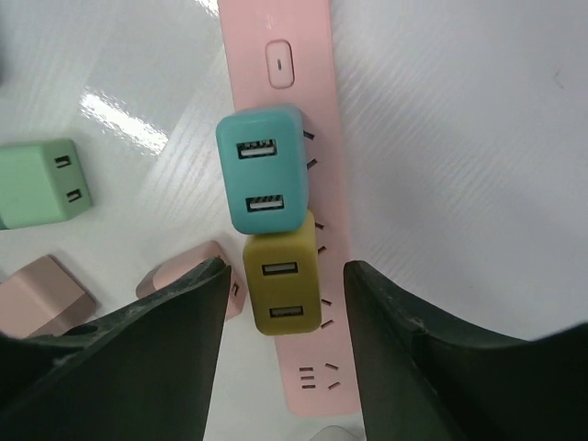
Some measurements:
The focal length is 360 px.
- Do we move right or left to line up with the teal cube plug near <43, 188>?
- left
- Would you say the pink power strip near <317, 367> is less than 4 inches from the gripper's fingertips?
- Yep
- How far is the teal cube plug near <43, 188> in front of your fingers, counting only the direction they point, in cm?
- About 3.9 centimetres.
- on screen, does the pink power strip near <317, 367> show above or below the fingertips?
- Below.
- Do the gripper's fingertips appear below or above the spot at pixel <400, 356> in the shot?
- Above.
